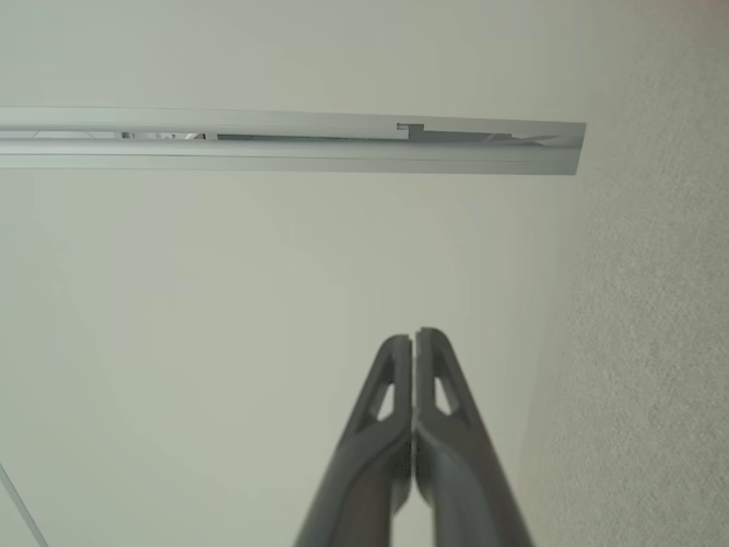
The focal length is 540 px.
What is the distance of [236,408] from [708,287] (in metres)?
0.839

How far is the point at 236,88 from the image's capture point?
70.3cm

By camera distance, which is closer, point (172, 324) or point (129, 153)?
point (129, 153)

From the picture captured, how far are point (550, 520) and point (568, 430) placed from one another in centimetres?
9.3

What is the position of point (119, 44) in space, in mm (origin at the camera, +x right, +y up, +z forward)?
(-293, 275, 685)

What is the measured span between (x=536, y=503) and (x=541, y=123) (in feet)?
1.545

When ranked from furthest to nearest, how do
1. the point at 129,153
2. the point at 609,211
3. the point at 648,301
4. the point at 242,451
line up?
the point at 242,451 > the point at 129,153 > the point at 609,211 > the point at 648,301

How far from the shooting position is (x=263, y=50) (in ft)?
2.229

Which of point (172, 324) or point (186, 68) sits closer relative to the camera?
point (186, 68)

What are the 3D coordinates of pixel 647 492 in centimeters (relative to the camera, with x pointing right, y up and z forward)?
(14.6, -11.3, 26.1)

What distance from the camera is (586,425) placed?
351mm

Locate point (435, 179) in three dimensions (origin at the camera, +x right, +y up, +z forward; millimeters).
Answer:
(98, 127, 737)

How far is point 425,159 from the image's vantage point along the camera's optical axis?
28.59 inches

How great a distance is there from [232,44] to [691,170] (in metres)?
0.583

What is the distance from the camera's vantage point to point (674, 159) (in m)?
0.255

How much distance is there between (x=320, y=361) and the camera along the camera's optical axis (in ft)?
2.908

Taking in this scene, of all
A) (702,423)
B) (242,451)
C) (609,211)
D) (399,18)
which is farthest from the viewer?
(242,451)

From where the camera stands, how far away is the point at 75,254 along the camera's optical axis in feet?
2.656

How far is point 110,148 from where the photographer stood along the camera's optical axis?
739mm

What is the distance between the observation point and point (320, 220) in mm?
771

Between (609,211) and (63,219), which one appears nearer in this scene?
(609,211)

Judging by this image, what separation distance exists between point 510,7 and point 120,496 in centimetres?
106.3

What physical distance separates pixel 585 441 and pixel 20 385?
92.3 cm
